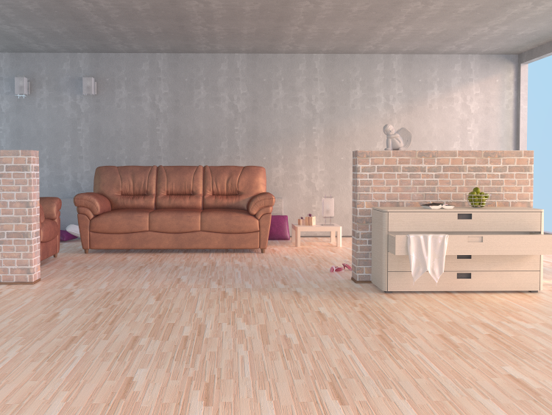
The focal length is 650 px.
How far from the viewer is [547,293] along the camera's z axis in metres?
4.87

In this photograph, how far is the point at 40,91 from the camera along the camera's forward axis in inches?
336

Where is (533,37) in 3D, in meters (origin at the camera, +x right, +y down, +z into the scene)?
(3.04, -2.01, 7.81)

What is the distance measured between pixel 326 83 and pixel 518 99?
8.55 feet

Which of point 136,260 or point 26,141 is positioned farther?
point 26,141

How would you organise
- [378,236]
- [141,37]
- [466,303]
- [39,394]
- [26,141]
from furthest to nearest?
[26,141], [141,37], [378,236], [466,303], [39,394]

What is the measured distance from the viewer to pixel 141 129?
8.67 metres

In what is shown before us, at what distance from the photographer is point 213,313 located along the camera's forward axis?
409 centimetres

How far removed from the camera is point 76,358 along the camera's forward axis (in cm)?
308

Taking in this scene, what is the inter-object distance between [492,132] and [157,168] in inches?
180

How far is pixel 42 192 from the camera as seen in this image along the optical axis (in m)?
8.62

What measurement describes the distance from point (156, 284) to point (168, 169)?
9.45 feet

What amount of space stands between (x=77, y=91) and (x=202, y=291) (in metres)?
4.81

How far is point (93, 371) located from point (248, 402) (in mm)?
790

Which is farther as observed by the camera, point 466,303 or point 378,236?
point 378,236

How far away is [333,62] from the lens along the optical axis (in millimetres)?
8792

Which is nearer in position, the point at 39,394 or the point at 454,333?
the point at 39,394

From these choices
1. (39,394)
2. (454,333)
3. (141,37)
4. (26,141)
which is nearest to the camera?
(39,394)

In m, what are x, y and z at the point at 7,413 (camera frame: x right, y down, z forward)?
(-0.98, 0.76, 2.37)

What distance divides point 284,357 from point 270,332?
489 mm

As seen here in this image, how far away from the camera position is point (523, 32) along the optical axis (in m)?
7.52

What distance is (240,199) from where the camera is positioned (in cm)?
769

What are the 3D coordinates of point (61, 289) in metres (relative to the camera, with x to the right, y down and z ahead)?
(-1.62, 0.62, 4.88)
